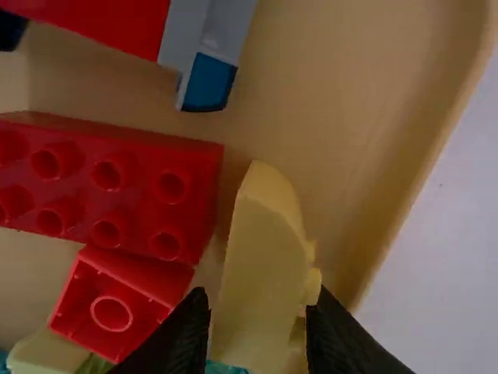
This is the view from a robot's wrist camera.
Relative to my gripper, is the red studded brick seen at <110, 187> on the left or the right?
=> left
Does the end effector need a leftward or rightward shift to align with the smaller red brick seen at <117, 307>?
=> left
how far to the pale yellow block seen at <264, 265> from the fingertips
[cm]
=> roughly 2.8cm
